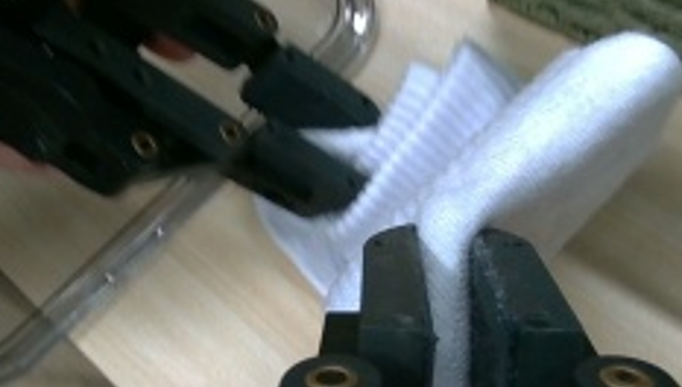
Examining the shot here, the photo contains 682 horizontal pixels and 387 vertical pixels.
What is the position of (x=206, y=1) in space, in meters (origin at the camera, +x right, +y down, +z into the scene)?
(-0.034, -0.049, 0.171)

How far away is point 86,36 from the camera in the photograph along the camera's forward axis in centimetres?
14.6

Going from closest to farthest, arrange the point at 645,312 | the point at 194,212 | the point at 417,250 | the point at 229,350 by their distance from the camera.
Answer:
the point at 417,250, the point at 645,312, the point at 229,350, the point at 194,212

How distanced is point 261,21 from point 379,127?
4.3cm

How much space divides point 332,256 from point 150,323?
0.07 metres

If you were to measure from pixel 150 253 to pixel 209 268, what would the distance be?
23 millimetres

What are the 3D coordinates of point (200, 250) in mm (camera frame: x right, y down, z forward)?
(-47, 19, 216)

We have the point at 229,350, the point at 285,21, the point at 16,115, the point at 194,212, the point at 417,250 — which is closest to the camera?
the point at 417,250

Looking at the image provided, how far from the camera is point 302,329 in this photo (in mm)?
195

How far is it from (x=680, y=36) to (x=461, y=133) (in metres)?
0.07

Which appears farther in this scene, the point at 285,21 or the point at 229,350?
the point at 285,21

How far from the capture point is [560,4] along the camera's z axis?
19.1cm

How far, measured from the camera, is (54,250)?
0.762ft

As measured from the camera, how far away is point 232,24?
0.17 meters

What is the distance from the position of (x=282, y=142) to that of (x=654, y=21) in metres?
0.10

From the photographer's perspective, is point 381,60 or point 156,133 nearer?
point 156,133

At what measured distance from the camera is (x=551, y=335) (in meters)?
0.07

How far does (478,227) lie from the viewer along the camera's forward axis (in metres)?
0.10

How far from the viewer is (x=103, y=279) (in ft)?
0.72

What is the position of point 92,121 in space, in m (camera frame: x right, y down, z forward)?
(-0.053, -0.015, 0.140)

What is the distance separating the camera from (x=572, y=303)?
174 millimetres

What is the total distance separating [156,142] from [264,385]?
83 mm

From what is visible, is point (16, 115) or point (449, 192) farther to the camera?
point (16, 115)
